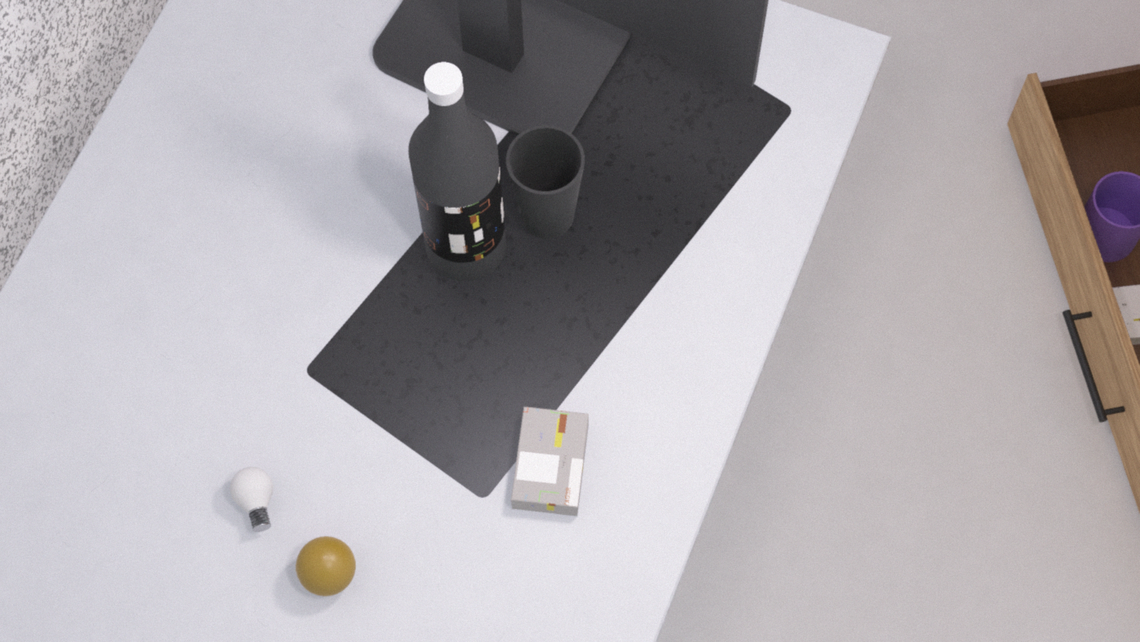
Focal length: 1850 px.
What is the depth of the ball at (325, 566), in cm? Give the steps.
True span ≈ 5.0 cm
Endpoints: (304, 545), (346, 586)
Apparent span = √((346 - 304)² + (586 - 545)²) = 59 px
Distance = focal length × true span / apparent span = 1850 × 5.0 / 59 = 156.8 cm
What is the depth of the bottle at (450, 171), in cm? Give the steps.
True span ≈ 7.3 cm
Endpoints: (413, 178), (498, 164)
Apparent span = √((498 - 413)² + (178 - 164)²) = 86 px
Distance = focal length × true span / apparent span = 1850 × 7.3 / 86 = 157.0 cm
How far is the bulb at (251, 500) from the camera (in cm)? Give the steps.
True span ≈ 4.8 cm
Endpoints: (251, 467), (251, 522)
Apparent span = 522 - 467 = 55 px
Distance = focal length × true span / apparent span = 1850 × 4.8 / 55 = 161.5 cm
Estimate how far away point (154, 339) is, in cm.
171.0
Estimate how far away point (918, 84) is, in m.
2.60
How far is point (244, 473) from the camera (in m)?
1.62
